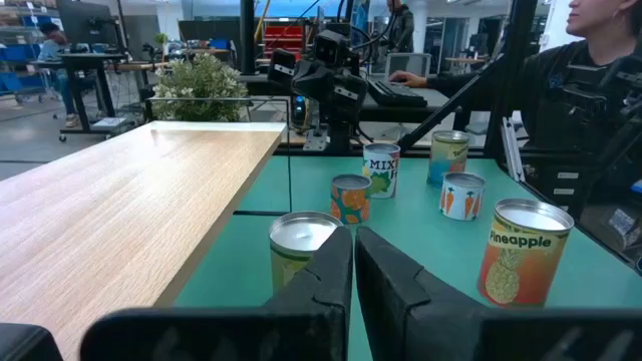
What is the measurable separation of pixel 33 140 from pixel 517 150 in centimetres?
478.5

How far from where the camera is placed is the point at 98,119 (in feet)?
13.130

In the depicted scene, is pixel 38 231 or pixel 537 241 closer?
pixel 38 231

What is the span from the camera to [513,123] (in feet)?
2.375

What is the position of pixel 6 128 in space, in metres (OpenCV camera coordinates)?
(-3.992, -0.689, 4.050)

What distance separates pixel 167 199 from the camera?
23.3 centimetres

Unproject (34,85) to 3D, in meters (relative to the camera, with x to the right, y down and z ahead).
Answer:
(-3.994, -1.352, 4.440)

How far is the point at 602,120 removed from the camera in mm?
720

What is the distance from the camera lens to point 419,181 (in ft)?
2.134

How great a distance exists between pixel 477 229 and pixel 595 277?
0.144 m

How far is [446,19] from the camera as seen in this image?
4.345 m

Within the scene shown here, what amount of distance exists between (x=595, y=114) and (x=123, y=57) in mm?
4420

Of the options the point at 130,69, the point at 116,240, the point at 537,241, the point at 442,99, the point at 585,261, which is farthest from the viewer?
the point at 130,69

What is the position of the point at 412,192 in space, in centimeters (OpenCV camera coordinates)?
(16.4, 1.6, 60.1)

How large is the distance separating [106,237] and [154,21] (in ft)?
17.228

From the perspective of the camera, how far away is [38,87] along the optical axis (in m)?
4.470

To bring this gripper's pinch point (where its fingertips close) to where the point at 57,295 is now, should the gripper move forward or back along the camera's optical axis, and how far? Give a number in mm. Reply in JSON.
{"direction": "forward", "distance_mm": 33}

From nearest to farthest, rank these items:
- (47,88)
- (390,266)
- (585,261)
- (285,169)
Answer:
1. (390,266)
2. (585,261)
3. (285,169)
4. (47,88)

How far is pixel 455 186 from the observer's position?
0.498m

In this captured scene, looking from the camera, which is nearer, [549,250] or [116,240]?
[116,240]

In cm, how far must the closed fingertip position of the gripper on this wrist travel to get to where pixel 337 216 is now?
39.1

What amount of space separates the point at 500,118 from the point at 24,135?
16.459 ft

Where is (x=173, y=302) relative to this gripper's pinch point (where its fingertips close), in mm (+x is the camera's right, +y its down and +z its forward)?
(-81, 37, 42)

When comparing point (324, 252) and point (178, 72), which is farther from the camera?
point (178, 72)

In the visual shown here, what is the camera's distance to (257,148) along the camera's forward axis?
348mm

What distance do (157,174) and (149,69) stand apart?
4672mm

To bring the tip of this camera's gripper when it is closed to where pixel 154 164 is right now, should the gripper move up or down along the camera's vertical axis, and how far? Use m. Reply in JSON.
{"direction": "up", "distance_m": 0.036}
